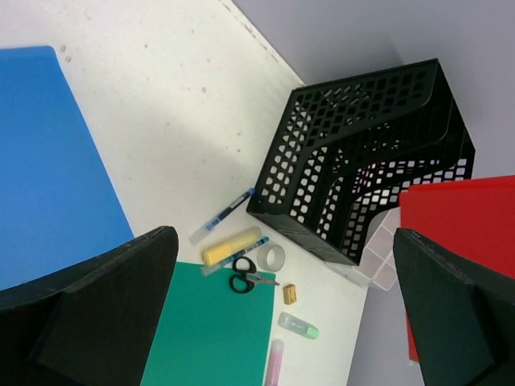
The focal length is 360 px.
Along where the gripper points, the separation between its tips and the yellow highlighter is 7 in.
The lateral offset of the yellow highlighter from the gripper fingertips is 5 in left.
The separation between the fingertips and the blue folder at (62,217) measures 13 in.
